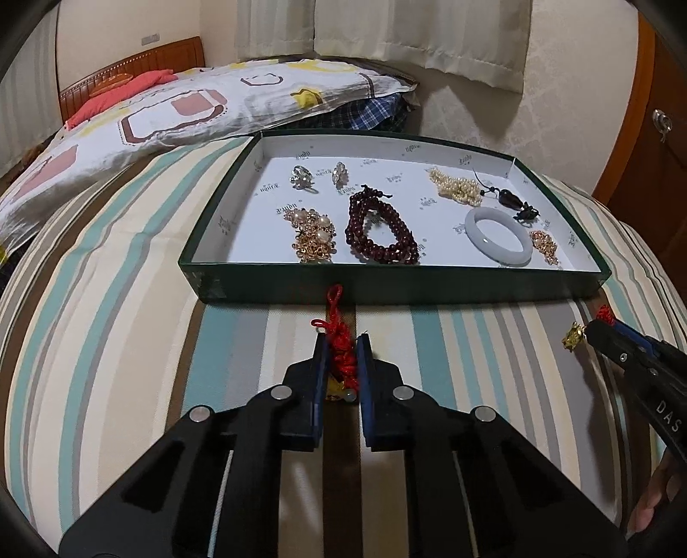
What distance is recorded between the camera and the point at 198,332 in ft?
0.445

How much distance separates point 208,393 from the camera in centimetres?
11.4

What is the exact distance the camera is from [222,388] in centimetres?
11.7

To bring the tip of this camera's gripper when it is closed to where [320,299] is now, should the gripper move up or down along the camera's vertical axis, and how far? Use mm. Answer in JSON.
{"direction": "up", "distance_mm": 22}

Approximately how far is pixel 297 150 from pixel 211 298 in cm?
21.0

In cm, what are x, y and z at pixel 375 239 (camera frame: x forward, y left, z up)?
(19.5, -2.4, 2.8)

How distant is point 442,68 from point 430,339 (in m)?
0.927

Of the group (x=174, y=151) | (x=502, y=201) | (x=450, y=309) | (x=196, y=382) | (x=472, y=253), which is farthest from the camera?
(x=174, y=151)

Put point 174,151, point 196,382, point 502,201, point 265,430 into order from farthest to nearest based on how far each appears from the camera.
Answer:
point 174,151
point 502,201
point 196,382
point 265,430

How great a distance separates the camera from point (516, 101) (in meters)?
0.558

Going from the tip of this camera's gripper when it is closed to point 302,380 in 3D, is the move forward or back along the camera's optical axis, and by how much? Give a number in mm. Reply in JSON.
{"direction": "back", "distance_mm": 43}

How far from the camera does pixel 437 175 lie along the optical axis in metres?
0.267

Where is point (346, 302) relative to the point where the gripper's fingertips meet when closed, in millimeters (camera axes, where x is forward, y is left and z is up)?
(22, -2, 20)

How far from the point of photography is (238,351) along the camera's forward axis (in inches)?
5.17

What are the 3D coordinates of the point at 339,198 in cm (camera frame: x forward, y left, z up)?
(22.8, 0.3, 7.0)

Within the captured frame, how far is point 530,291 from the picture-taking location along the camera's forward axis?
151 millimetres

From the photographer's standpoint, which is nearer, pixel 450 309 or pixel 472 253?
pixel 450 309

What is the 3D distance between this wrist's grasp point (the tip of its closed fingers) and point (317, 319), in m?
0.024

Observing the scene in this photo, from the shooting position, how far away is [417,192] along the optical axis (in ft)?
0.804

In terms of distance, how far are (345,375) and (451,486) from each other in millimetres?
81

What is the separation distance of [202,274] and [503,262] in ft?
0.702

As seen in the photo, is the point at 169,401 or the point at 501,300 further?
the point at 501,300

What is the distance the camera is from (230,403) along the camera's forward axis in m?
0.112

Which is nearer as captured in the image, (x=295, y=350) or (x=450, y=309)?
(x=295, y=350)

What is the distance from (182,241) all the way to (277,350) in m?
0.126

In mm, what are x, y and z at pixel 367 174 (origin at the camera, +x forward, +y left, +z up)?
(262, -25, 107)

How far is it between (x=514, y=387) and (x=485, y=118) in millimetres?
894
